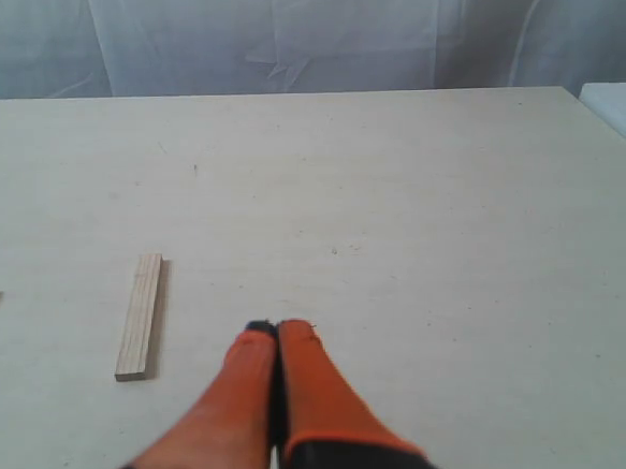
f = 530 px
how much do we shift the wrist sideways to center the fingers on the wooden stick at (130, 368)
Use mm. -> Left 88 mm.
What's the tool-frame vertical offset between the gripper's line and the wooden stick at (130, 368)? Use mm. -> Down 124 mm.
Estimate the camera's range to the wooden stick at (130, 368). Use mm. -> 320 mm.
